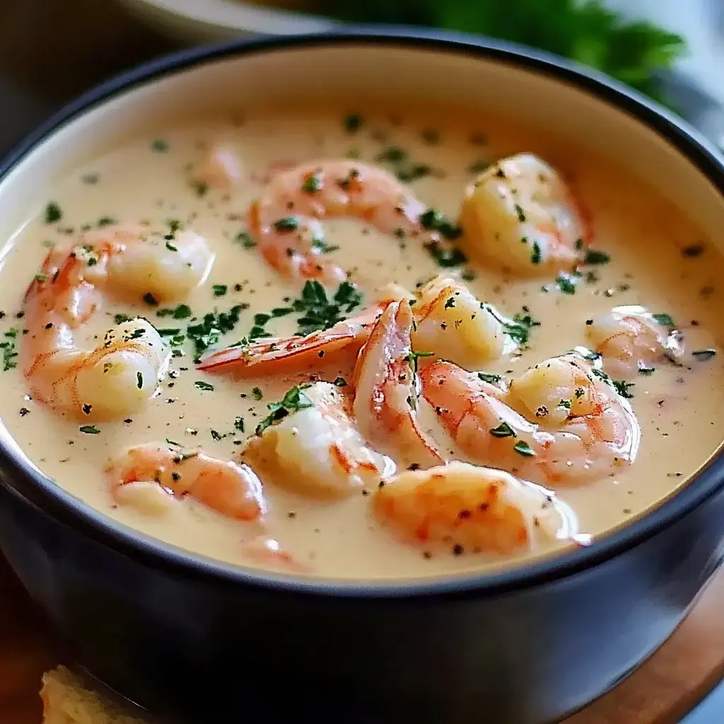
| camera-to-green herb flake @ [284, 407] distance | 32.4 centimetres |
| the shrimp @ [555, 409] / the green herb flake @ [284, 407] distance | 5.5 centimetres |
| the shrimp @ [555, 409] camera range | 32.9 centimetres |
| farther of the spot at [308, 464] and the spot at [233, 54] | The spot at [233, 54] |
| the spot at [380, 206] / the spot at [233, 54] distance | 5.7 centimetres |
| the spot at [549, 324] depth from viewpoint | 36.3 centimetres |
